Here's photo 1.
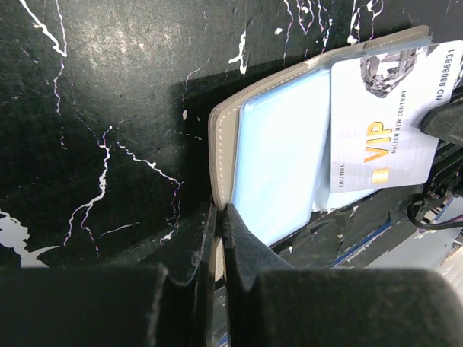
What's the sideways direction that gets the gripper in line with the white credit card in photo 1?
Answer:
right
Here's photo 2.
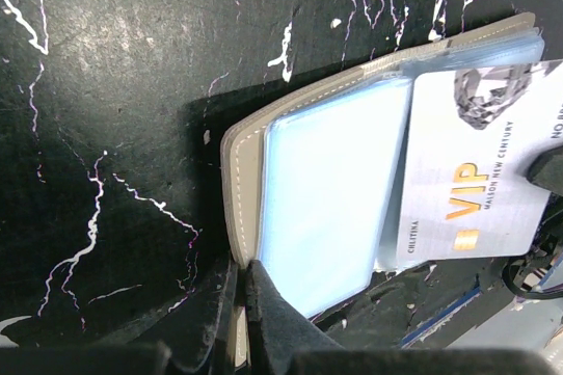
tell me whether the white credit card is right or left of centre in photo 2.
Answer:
right
